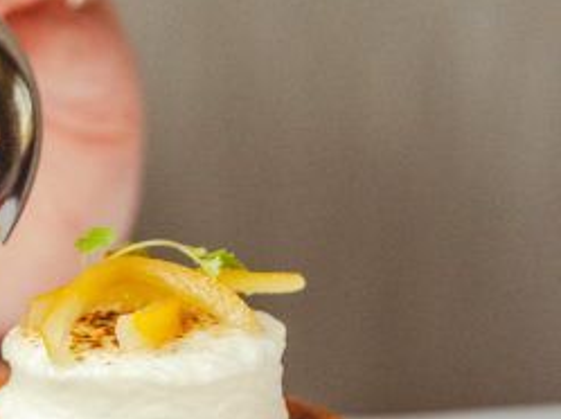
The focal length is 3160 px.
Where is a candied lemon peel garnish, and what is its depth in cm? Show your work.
Position in the image: (154, 296)
Opposite edges: (25, 316), (300, 275)
Size in the image = √((300 − 25)² + (316 − 275)²) = 278 px
Real size ≈ 5.7 cm
Distance = focal length × real size / size in the image = 3160 × 5.7 / 278 = 64.8 cm
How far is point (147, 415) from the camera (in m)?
0.633
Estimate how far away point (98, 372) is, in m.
0.633
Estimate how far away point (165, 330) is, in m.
0.644
